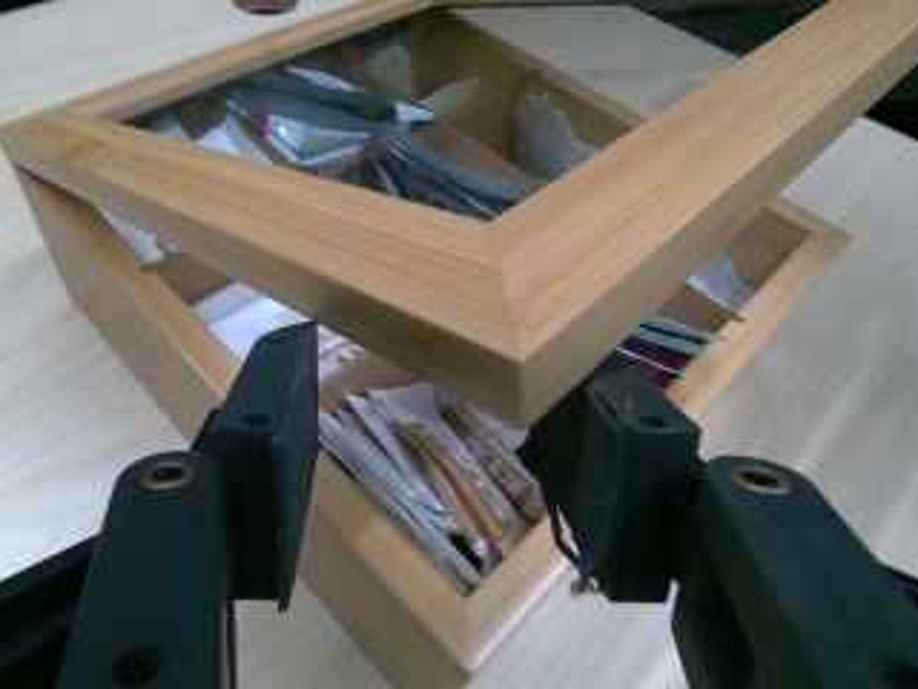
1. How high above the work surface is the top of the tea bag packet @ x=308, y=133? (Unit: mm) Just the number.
78
